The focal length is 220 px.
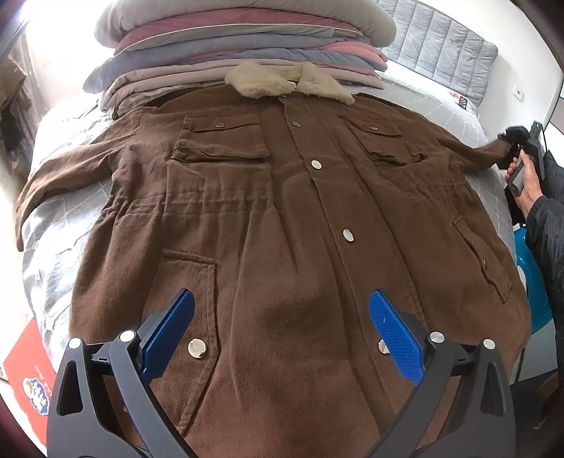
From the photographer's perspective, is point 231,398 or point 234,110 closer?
point 231,398

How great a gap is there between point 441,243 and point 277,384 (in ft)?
0.747

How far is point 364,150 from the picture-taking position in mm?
307

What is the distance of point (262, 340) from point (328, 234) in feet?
0.384

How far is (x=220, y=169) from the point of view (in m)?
0.235

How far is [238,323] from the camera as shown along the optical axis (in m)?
0.134

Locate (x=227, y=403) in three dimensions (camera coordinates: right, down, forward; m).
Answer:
(-0.035, 0.114, 0.106)

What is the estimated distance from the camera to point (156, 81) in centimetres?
35.6

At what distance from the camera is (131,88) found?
1.106 ft

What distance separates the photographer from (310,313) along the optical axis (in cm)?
14.8

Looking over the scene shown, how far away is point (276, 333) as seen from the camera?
5.21 inches

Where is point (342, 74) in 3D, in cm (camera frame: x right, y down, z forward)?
(18.3, -46.2, 50.8)

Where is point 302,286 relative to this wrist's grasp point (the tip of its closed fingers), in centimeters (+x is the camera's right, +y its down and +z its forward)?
(1.7, 0.9, 3.0)

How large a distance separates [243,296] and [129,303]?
9.4 cm

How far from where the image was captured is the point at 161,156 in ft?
0.765

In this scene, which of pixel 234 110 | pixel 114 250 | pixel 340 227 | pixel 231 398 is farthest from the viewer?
pixel 234 110

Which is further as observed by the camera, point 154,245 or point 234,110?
point 234,110

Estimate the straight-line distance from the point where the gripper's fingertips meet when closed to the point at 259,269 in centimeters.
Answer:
4.6

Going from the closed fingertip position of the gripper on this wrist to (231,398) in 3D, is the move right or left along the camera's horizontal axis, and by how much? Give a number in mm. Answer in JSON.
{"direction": "left", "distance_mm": 32}

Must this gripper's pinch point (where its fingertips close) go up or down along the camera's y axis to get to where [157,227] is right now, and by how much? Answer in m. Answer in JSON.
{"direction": "up", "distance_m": 0.037}

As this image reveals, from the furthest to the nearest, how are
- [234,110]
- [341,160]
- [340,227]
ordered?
1. [234,110]
2. [341,160]
3. [340,227]

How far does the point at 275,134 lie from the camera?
30.3 cm

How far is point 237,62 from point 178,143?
33.1 cm

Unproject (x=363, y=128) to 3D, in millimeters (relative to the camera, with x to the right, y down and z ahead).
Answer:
(154, -187, 349)

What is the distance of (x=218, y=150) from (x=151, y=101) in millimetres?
252

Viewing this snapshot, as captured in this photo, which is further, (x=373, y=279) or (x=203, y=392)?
(x=373, y=279)

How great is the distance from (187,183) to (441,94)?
1.406 meters
